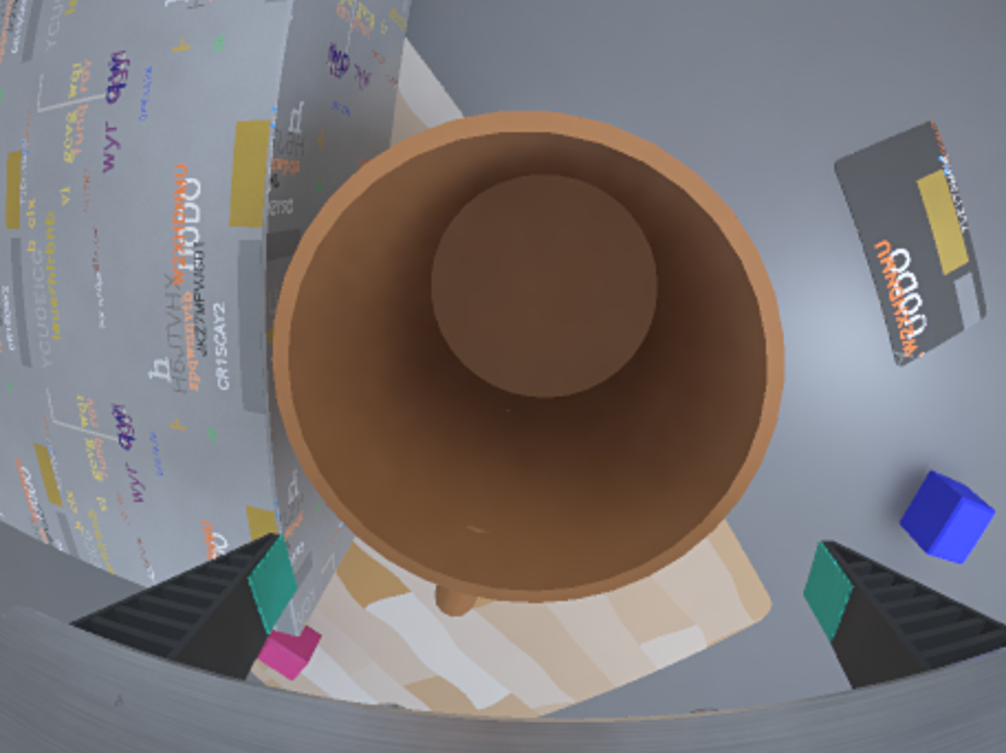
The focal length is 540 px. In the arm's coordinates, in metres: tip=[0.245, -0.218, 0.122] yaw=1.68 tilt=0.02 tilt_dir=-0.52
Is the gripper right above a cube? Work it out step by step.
Cube: pixel (289, 650)
Where the gripper would land: (556, 402)
Offset right in the picture ≈ -0.124 m
Offset up in the picture ≈ -0.121 m
Picture right, in the arm's axes = (cos(yaw), sin(yaw)) = (cos(1.68), sin(1.68)) = (-0.109, 0.994)
Picture up, in the arm's axes = (-sin(yaw), cos(yaw)) = (-0.994, -0.109)
Move = offset right * picture right + offset up * picture up = -0.124 * (-0.109, 0.994) + (-0.121) * (-0.994, -0.109) = (0.134, -0.110) m
Goal = tip + move = (0.245, -0.218) + (0.134, -0.110) = (0.379, -0.328) m
Length of the move = sqrt(0.134^2 + (-0.110)^2) = 0.173 m
Lined up (within 0.02 m)? 0.173 >= 0.02, so no
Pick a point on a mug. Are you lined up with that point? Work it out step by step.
Mug: pixel (527, 357)
Where the gripper would land: (556, 402)
Offset right in the picture ≈ -0.010 m
Offset up in the picture ≈ 0.018 m
Picture right, in the arm's axes = (cos(yaw), sin(yaw)) = (cos(1.68), sin(1.68)) = (-0.109, 0.994)
Picture up, in the arm's axes = (-sin(yaw), cos(yaw)) = (-0.994, -0.109)
Move = offset right * picture right + offset up * picture up = -0.010 * (-0.109, 0.994) + 0.018 * (-0.994, -0.109) = (-0.017, -0.012) m
Goal = tip + move = (0.245, -0.218) + (-0.017, -0.012) = (0.228, -0.230) m
Length of the move = sqrt((-0.017)^2 + (-0.012)^2) = 0.021 m
Lined up (within 0.02 m)? 0.021 >= 0.02, so no
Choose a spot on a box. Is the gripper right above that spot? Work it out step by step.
Box: pixel (163, 245)
Where the gripper would land: (556, 402)
Offset right in the picture ≈ -0.088 m
Offset up in the picture ≈ 0.066 m
Picture right, in the arm's axes = (cos(yaw), sin(yaw)) = (cos(1.68), sin(1.68)) = (-0.109, 0.994)
Picture up, in the arm's axes = (-sin(yaw), cos(yaw)) = (-0.994, -0.109)
Move = offset right * picture right + offset up * picture up = -0.088 * (-0.109, 0.994) + 0.066 * (-0.994, -0.109) = (-0.056, -0.095) m
Goal = tip + move = (0.245, -0.218) + (-0.056, -0.095) = (0.189, -0.313) m
Length of the move = sqrt((-0.056)^2 + (-0.095)^2) = 0.110 m
Lined up (within 0.02 m)? 0.110 >= 0.02, so no
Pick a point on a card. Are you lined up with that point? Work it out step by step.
Card: pixel (914, 238)
Where the gripper would land: (556, 402)
Offset right in the picture ≈ 0.137 m
Offset up in the picture ≈ 0.067 m
Picture right, in the arm's axes = (cos(yaw), sin(yaw)) = (cos(1.68), sin(1.68)) = (-0.109, 0.994)
Picture up, in the arm's axes = (-sin(yaw), cos(yaw)) = (-0.994, -0.109)
Move = offset right * picture right + offset up * picture up = 0.137 * (-0.109, 0.994) + 0.067 * (-0.994, -0.109) = (-0.082, 0.129) m
Goal = tip + move = (0.245, -0.218) + (-0.082, 0.129) = (0.163, -0.089) m
Length of the move = sqrt((-0.082)^2 + 0.129^2) = 0.153 m
Lined up (within 0.02 m)? 0.153 >= 0.02, so no
